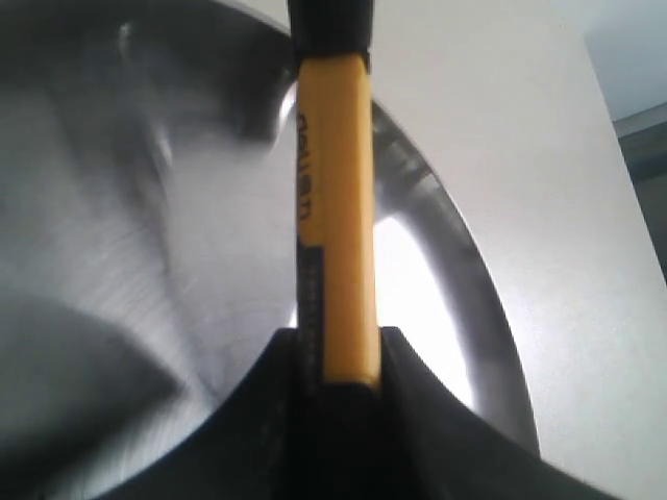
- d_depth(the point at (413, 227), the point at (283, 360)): 125 mm
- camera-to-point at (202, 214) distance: 142 mm
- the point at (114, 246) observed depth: 120 mm
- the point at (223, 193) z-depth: 149 mm
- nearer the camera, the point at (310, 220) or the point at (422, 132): The point at (310, 220)
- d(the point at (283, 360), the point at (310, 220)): 25 mm
